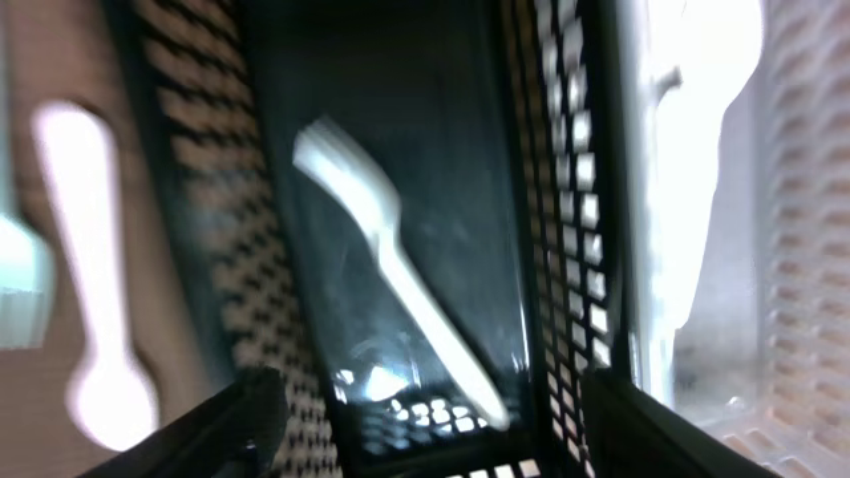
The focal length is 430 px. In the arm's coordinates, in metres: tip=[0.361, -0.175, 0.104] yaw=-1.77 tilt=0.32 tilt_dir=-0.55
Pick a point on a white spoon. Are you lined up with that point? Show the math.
White spoon: at (110, 396)
Spot straight below the gripper: (400, 277)
Gap right in the image ≈ -0.134 m
Gap up in the image ≈ -0.056 m
Image right, in the arm's axes = (cos(yaw), sin(yaw)) = (cos(-1.77), sin(-1.77)) = (-0.198, -0.980)
Image up, in the arm's axes = (-sin(yaw), cos(yaw)) = (0.980, -0.198)
Move = gap right · image right + gap up · image up = -0.134 · (-0.198, -0.980) + (-0.056) · (0.980, -0.198) = (-0.028, 0.142) m
Goal = tip + move = (0.361, -0.175) + (-0.028, 0.142) = (0.333, -0.033) m
Length of the move = √((-0.028)² + 0.142²) = 0.145 m
Lined up (within 0.02 m)? 0.145 ≥ 0.02, so no
